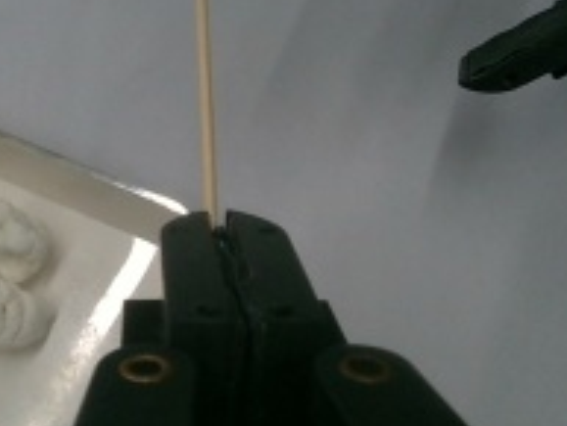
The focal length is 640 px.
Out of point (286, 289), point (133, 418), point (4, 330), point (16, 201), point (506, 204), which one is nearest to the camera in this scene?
point (133, 418)

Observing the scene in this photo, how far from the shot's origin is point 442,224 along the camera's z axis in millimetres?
202

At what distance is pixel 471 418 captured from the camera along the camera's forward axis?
7.12 inches

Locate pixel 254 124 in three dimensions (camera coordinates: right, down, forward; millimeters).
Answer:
(-10, -28, 206)

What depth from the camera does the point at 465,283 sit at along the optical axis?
19.6 centimetres

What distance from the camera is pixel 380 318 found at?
0.19 metres

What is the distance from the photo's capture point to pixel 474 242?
0.20 m

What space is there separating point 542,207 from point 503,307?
0.04 meters

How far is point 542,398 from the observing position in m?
0.19

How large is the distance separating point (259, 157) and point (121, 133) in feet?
0.15

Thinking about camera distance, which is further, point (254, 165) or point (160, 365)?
point (254, 165)

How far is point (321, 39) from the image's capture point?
0.22 m

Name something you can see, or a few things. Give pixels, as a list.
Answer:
- thin wooden skewer (207, 54)

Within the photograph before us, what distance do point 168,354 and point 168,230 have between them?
3.6cm

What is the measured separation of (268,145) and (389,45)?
56mm

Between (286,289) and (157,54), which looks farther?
(157,54)

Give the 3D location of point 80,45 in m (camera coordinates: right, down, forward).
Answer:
(-0.069, -0.057, 0.209)

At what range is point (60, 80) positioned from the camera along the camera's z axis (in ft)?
0.67
